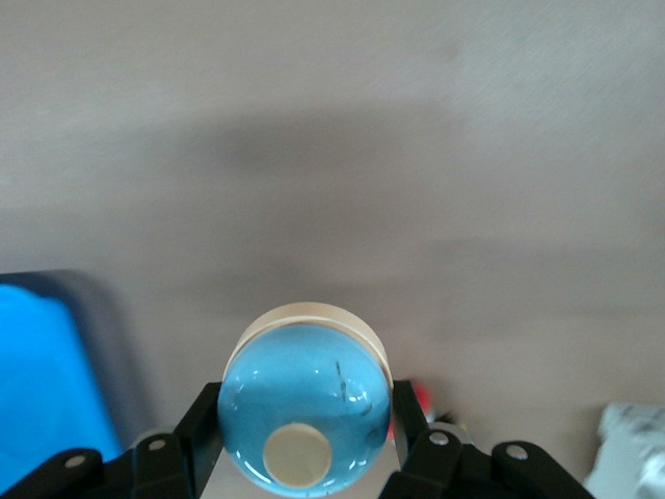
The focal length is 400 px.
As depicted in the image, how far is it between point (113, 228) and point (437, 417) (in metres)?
0.245

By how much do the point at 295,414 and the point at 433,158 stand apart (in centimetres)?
15.1

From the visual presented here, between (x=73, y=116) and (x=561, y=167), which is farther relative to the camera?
(x=73, y=116)

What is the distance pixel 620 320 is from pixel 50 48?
357 millimetres

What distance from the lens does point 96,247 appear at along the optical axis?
0.858 ft

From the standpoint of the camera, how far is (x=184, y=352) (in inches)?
11.02

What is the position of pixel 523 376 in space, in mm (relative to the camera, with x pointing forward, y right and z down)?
(249, 117, 78)

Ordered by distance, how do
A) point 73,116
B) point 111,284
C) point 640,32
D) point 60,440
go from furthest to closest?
1. point 60,440
2. point 111,284
3. point 73,116
4. point 640,32

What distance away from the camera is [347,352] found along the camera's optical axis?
0.412 feet

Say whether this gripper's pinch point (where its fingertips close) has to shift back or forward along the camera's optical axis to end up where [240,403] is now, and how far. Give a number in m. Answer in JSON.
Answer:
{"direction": "back", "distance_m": 0.043}

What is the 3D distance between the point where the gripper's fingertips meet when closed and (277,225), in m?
0.108

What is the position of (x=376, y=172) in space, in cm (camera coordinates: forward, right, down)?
(22.0, 2.3, -4.3)

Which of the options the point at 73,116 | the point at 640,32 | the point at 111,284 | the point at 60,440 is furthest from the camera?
the point at 60,440

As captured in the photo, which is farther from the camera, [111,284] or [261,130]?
[111,284]

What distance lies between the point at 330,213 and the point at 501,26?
4.92 inches

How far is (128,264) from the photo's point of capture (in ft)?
0.860

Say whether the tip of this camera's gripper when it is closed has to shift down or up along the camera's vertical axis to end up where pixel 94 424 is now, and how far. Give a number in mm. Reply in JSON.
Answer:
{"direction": "down", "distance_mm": 60}

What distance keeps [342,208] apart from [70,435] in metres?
0.292

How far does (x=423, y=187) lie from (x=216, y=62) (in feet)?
0.424

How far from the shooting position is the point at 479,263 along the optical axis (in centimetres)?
22.9

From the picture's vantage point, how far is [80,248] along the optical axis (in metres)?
0.263

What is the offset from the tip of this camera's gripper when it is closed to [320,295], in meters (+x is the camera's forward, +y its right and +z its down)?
(0.086, 0.002, -0.032)

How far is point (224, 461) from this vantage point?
309mm

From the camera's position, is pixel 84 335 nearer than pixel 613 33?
No

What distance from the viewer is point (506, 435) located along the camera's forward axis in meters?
0.265

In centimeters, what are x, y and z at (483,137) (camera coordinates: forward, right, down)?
(20.6, 7.7, -5.8)

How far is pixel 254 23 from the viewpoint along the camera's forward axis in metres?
0.203
